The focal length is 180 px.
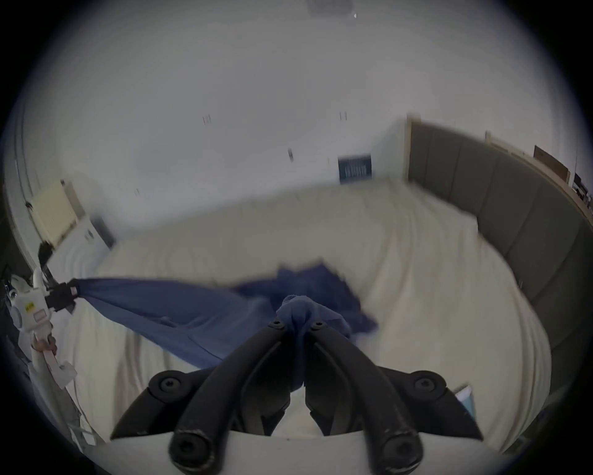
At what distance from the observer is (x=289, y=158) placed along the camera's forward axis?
77.4 centimetres

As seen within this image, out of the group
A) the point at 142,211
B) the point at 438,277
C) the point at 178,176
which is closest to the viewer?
the point at 438,277

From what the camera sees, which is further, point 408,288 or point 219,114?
point 219,114

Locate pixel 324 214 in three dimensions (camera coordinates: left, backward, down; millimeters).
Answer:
(-99, -603, -82)

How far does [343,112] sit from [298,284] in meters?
0.746

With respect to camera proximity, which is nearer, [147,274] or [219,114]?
[147,274]

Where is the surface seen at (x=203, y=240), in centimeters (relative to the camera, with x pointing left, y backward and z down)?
(36.0, -62.0, 1.0)

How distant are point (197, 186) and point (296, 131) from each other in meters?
0.575

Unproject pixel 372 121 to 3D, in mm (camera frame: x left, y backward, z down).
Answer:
(-356, -662, -546)

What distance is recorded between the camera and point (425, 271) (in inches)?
13.02

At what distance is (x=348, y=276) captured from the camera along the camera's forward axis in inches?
15.07

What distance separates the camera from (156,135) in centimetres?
60.9

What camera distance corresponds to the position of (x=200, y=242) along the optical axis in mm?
614

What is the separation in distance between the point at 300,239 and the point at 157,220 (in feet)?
3.320

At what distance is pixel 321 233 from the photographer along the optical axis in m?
0.520

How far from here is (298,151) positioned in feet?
2.477

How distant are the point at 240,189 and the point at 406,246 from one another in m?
0.775

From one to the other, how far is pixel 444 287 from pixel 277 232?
1.624ft

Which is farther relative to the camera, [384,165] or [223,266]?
[384,165]

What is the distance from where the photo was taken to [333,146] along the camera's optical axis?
2.439 ft

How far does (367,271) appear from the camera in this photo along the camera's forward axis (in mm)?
380

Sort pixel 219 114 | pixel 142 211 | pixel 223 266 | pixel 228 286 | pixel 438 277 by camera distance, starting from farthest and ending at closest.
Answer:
pixel 142 211, pixel 219 114, pixel 223 266, pixel 228 286, pixel 438 277

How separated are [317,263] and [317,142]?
0.586 m
